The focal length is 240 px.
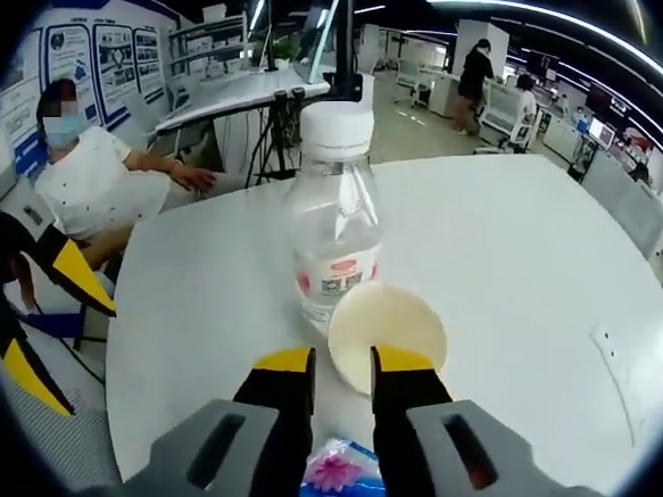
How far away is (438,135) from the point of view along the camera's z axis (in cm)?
256.5

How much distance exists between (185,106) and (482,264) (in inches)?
19.97

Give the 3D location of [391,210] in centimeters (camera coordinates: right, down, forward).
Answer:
(8.2, -5.1, 31.6)

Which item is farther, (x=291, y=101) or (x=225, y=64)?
(x=225, y=64)

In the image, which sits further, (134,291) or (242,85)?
(242,85)

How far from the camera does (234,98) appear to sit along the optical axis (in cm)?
25.8

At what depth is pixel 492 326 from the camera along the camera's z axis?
0.20 metres

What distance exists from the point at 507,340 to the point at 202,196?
32.84 inches

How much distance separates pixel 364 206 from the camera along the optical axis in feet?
0.38

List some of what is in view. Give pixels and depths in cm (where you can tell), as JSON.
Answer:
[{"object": "seated person", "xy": [86, 167]}, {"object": "bottle", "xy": [334, 218], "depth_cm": 11.1}, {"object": "packet", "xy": [337, 480]}, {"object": "cup", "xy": [388, 321], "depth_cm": 13.5}]

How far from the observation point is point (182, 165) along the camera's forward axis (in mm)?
690

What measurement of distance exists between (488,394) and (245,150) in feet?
5.37

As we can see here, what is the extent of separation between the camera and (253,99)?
0.861 feet

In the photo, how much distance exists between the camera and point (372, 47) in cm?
370.2

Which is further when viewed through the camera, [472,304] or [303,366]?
[472,304]

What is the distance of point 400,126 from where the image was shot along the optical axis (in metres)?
2.71

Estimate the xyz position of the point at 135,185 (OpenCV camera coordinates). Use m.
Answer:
(-0.649, -0.198, 0.576)

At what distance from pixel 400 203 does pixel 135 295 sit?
37.7 centimetres
